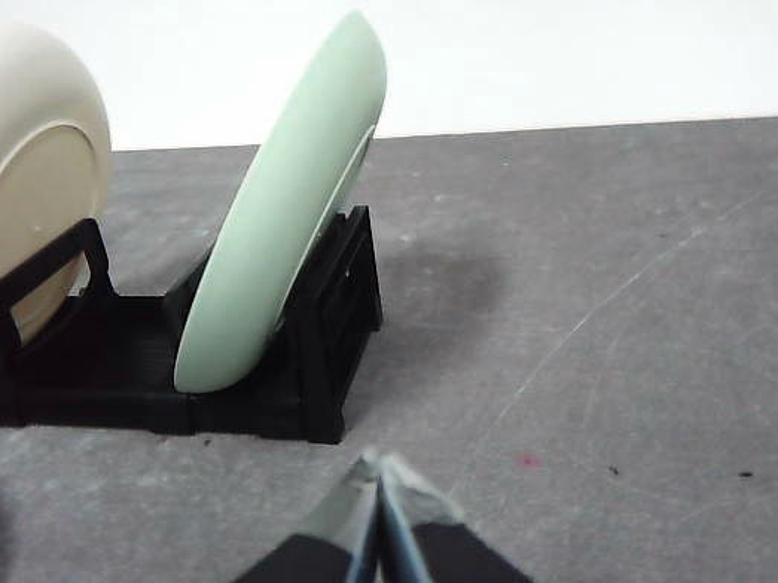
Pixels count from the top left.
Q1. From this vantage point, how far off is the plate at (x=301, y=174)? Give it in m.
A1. Roughly 0.243 meters.

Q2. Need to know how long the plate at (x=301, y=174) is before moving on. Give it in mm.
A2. I'd say 173 millimeters.

